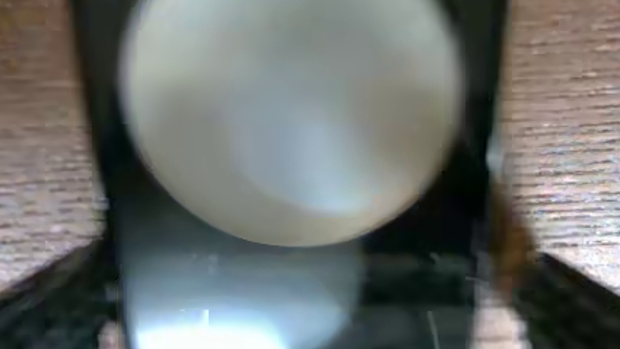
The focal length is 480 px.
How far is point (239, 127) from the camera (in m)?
0.089
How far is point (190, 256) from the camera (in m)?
0.097
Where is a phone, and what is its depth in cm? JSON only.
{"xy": [356, 303], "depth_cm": 9.9}
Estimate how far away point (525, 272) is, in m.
0.097
